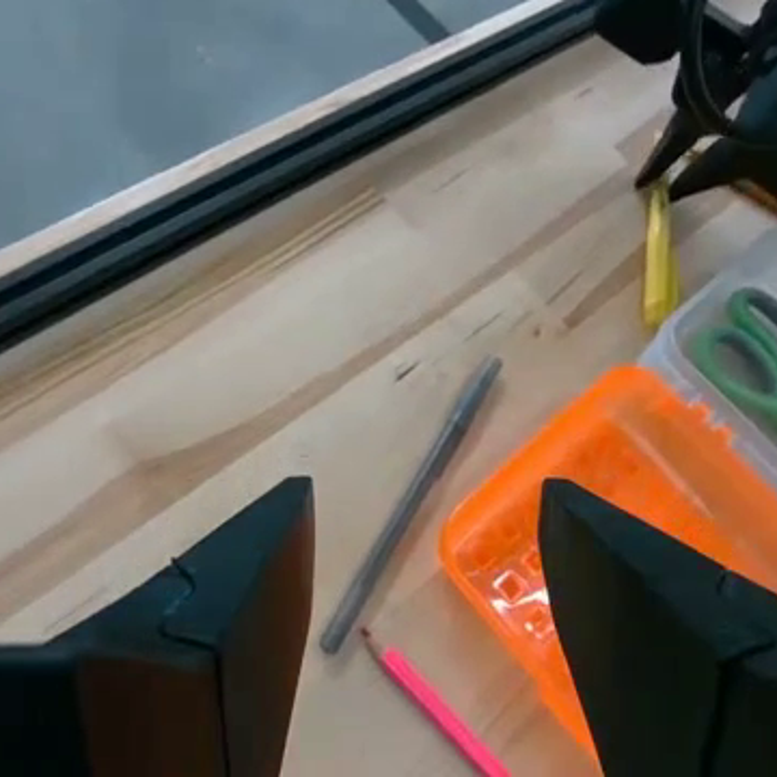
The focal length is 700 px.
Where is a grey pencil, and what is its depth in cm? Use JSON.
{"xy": [413, 508], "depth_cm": 30.1}
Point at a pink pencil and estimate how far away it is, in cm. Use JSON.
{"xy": [432, 702], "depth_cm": 26.8}
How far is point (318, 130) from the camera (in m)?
0.358
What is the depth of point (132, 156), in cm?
145.0
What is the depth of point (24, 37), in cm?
154.0
